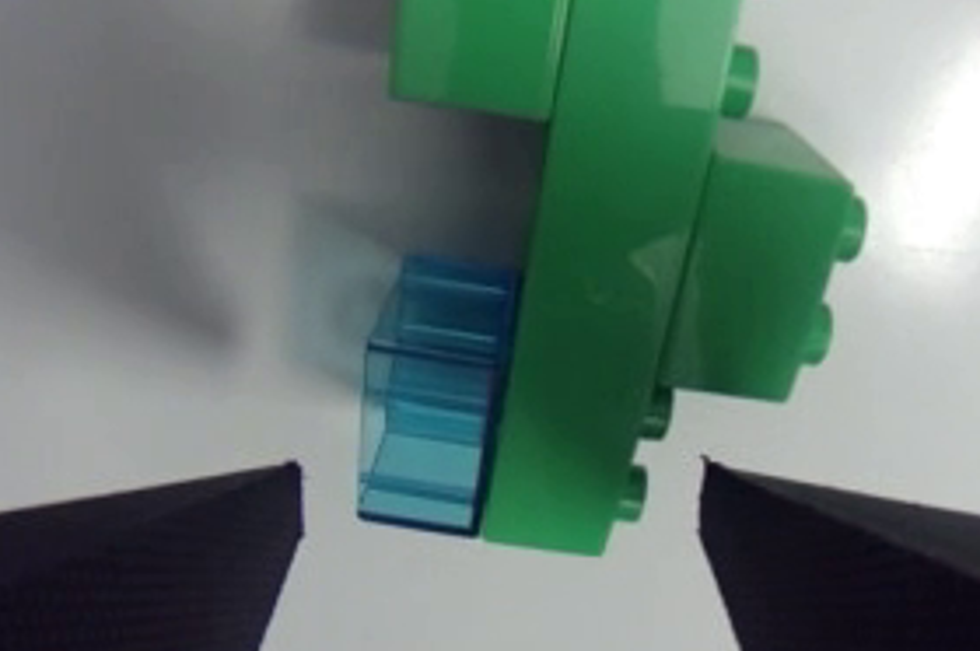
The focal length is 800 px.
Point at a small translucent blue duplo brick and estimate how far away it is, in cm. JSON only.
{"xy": [439, 355], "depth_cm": 10.6}
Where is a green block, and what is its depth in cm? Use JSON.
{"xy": [778, 208], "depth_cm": 9.0}
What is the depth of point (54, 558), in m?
0.056
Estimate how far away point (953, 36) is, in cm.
10.9
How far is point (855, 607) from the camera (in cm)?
7.4
